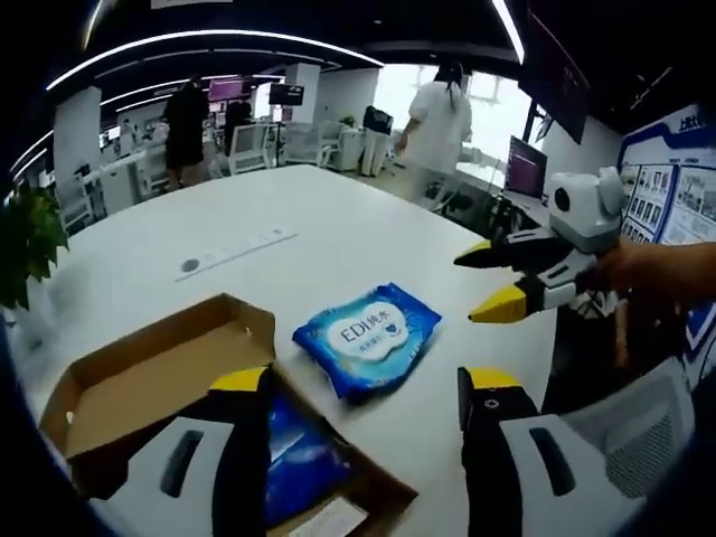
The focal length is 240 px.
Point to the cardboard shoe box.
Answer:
(145, 379)

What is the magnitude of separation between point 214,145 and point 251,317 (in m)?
2.975

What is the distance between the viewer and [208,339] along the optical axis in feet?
0.803

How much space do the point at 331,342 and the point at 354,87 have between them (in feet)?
21.833

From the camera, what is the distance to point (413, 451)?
0.192m

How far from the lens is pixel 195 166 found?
6.384ft

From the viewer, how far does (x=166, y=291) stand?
0.301 m

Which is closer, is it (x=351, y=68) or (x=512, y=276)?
(x=512, y=276)

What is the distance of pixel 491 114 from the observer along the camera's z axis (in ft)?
11.376

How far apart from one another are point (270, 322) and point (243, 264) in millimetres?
267

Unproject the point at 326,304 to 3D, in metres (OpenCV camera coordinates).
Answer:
(-0.062, 0.059, 0.354)

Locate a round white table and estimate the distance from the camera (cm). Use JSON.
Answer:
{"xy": [336, 224], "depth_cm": 58.0}

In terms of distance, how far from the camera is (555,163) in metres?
2.790

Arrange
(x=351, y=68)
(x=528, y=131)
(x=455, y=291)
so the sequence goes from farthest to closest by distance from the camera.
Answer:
(x=351, y=68)
(x=528, y=131)
(x=455, y=291)

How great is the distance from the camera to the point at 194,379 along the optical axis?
19.4cm

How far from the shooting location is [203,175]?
82.35 inches

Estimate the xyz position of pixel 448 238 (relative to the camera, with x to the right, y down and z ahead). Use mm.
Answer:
(220, -74, 612)

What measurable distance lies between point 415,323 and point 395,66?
20.455ft

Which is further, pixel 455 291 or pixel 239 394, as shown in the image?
pixel 455 291
